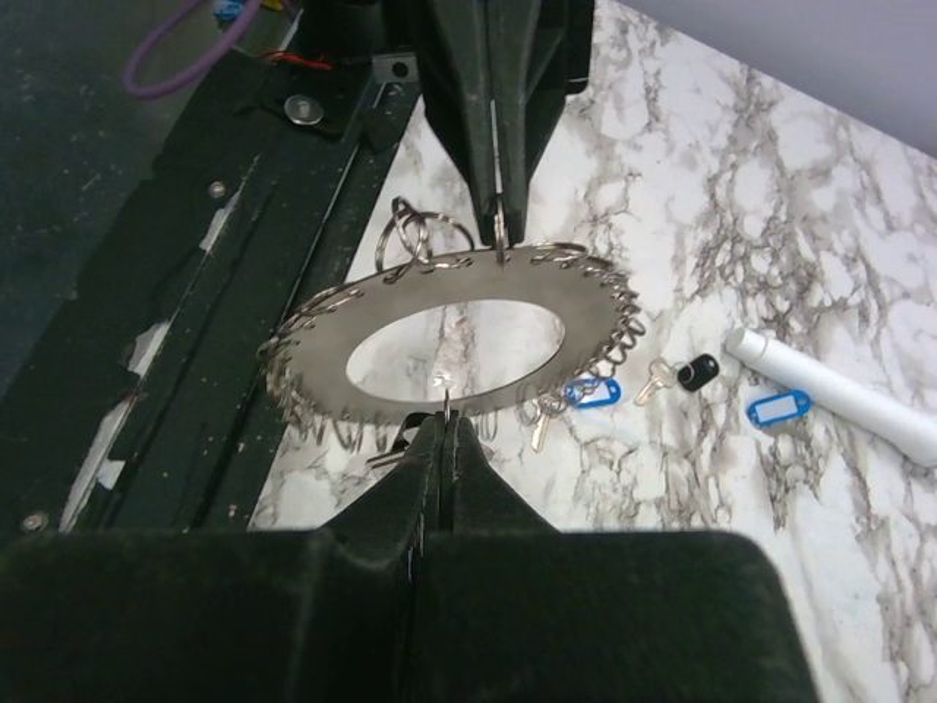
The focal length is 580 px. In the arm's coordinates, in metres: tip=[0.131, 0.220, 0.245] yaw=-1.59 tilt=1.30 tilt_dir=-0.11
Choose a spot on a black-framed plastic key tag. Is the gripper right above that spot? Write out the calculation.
Black-framed plastic key tag: at (694, 374)
Spot straight below the gripper: (345, 532)
Error right in the image ≈ 0.274 m
Error up in the image ≈ 0.131 m
Image right, in the arm's axes = (cos(yaw), sin(yaw)) = (cos(-1.59), sin(-1.59)) = (-0.019, -1.000)
Image up, in the arm's axes = (-sin(yaw), cos(yaw)) = (1.000, -0.019)
Move = error right × image right + error up × image up = 0.274 × (-0.019, -1.000) + 0.131 × (1.000, -0.019) = (0.126, -0.276) m
New position = tip + move = (0.131, 0.220) + (0.126, -0.276) = (0.257, -0.056) m
Length of the move = √(0.126² + (-0.276)²) = 0.303 m
Lined up (within 0.02 m)? 0.303 ≥ 0.02, so no
